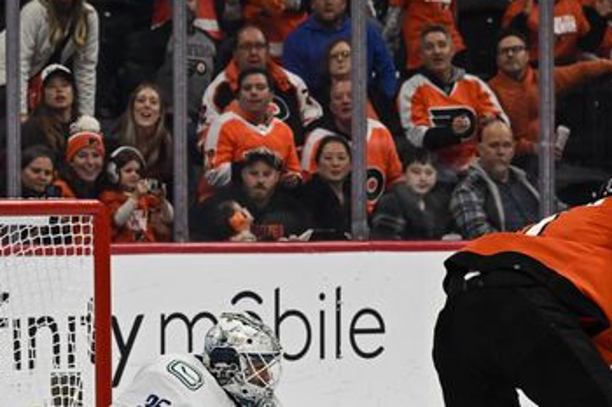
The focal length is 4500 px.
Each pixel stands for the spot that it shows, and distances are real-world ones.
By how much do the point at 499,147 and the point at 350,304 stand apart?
2.03 meters

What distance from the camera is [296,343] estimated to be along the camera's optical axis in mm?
18199

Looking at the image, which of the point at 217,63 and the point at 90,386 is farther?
the point at 217,63

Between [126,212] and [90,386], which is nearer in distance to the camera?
[90,386]

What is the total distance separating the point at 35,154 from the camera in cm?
1861

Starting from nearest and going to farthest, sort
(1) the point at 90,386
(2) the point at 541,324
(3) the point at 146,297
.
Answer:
(2) the point at 541,324, (1) the point at 90,386, (3) the point at 146,297

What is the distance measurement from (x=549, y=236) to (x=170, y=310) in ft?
23.0

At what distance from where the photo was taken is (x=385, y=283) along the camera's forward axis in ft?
61.2

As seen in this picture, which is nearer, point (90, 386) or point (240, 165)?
point (90, 386)

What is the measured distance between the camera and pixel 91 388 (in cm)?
1399

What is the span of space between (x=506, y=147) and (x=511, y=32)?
541mm

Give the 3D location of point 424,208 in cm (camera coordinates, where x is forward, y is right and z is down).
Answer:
(1986, 52, 2)

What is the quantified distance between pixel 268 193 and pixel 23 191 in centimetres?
129

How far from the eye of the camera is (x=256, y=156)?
19441 mm

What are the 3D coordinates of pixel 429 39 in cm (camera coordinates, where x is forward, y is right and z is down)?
(2037, 56, -74)

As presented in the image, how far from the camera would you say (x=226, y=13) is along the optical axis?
1970 centimetres

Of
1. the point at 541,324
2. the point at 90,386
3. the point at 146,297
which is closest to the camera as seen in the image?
the point at 541,324

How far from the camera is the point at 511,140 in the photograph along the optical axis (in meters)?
20.3

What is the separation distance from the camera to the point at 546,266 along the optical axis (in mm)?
10650

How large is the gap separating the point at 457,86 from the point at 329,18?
2.69 ft

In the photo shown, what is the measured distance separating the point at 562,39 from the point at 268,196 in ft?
6.07

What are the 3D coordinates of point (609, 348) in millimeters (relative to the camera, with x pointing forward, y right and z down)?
(11166, 752, 360)

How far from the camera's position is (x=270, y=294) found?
18153 mm
